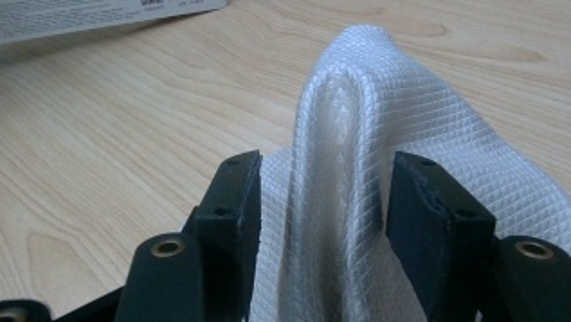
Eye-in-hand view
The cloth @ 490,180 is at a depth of 12.9 centimetres.
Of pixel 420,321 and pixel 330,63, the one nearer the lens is pixel 420,321.
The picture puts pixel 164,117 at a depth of 22.2 centimetres.
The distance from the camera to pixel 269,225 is 14.9 centimetres.
